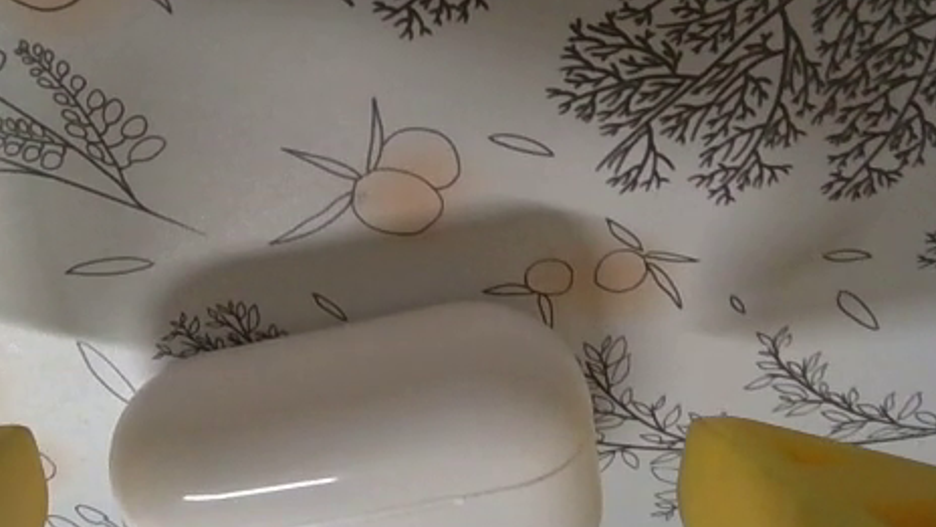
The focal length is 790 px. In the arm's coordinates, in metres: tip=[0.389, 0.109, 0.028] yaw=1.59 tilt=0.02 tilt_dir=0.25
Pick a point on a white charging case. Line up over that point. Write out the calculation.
White charging case: at (394, 467)
Where the gripper would land: (362, 459)
Gap right in the picture ≈ 0.003 m
Gap up in the picture ≈ 0.003 m
Picture right, in the arm's axes = (cos(yaw), sin(yaw)) = (cos(1.59), sin(1.59)) = (-0.019, 1.000)
Picture up, in the arm's axes = (-sin(yaw), cos(yaw)) = (-1.000, -0.019)
Move = gap right × picture right + gap up × picture up = 0.003 × (-0.019, 1.000) + 0.003 × (-1.000, -0.019) = (-0.003, 0.003) m
New position = tip + move = (0.389, 0.109) + (-0.003, 0.003) = (0.386, 0.112) m
Length of the move = √((-0.003)² + 0.003²) = 0.004 m
Lined up before moving (within 0.02 m)? 0.004 < 0.02, so yes
